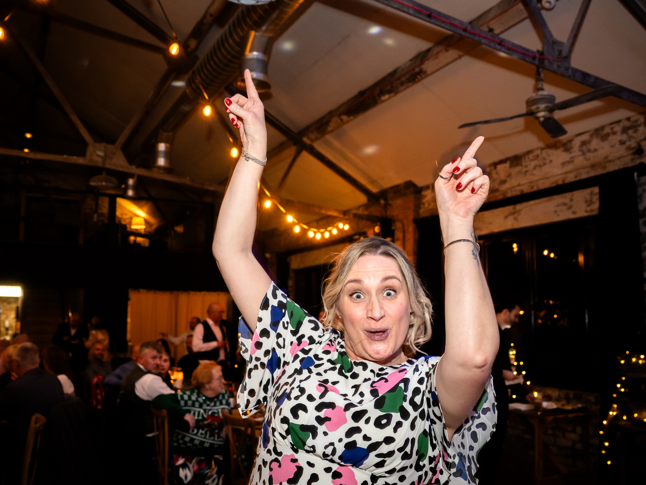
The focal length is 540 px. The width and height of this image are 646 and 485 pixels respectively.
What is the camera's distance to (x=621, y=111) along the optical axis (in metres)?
4.77

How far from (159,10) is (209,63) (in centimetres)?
213

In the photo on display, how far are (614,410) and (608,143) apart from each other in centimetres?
237

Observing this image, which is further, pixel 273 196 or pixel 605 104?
pixel 273 196

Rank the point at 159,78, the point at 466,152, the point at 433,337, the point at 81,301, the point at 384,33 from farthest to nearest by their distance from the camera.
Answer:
1. the point at 81,301
2. the point at 159,78
3. the point at 433,337
4. the point at 384,33
5. the point at 466,152

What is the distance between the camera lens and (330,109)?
21.4 feet

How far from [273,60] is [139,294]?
6.94 meters

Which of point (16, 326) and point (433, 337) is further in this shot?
point (16, 326)

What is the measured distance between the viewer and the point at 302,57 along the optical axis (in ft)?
19.3

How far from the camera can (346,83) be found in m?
5.98

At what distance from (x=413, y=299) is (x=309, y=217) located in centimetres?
854

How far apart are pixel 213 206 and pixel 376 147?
17.4 feet

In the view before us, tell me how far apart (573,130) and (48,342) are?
1082cm

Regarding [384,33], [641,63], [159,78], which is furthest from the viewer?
[159,78]

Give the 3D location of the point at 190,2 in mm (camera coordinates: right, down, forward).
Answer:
(-1467, -2656, 5964)

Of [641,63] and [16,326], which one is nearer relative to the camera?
[641,63]

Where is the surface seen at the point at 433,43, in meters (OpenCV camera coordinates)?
(1.03, -1.84, 5.00)

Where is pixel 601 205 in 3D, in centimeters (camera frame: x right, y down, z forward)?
(247, -33, 482)

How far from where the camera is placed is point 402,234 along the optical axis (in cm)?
734

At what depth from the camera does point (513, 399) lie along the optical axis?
5.05m

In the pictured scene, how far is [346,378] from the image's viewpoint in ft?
3.58

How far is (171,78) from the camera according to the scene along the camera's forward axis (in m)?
6.72

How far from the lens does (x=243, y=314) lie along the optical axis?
46.9 inches
